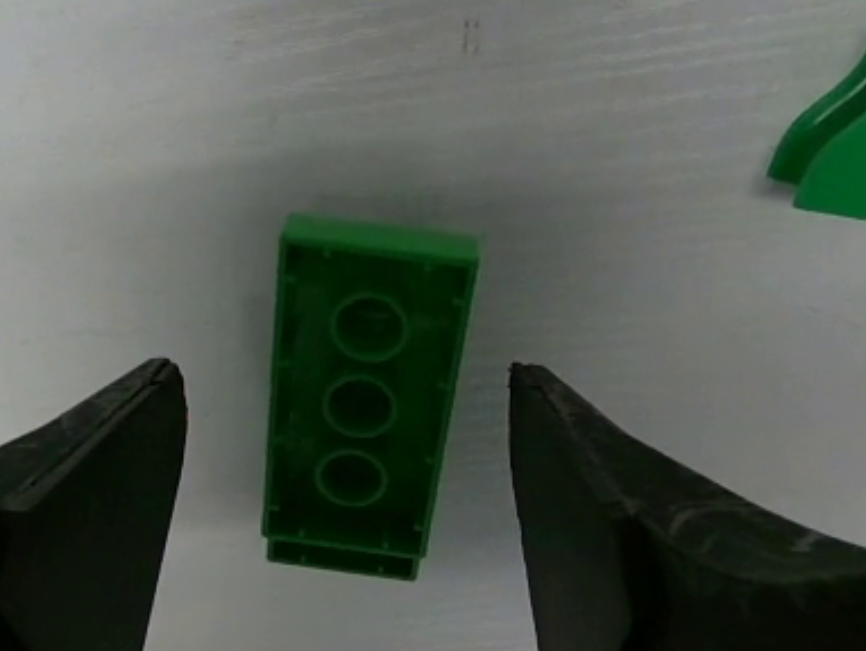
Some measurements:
- side shift to align with the long dark green lego @ column 375, row 298: 0.5 centimetres right.
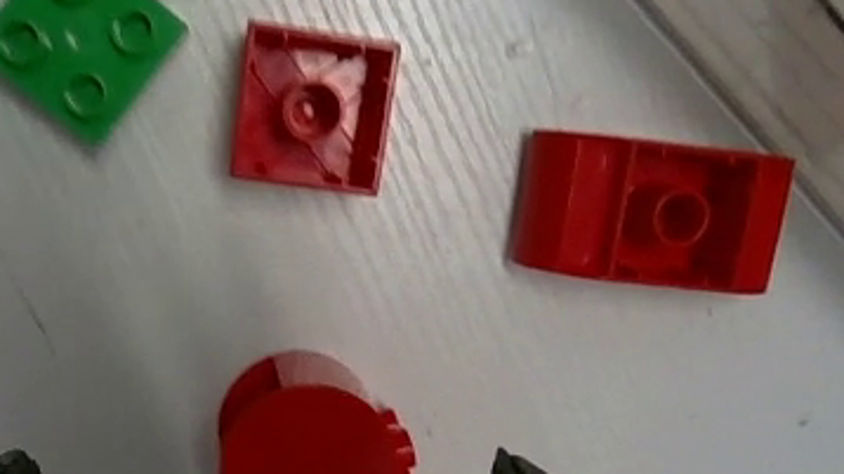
- side shift to align with the green brick @ column 78, row 38: 3.9 centimetres left.
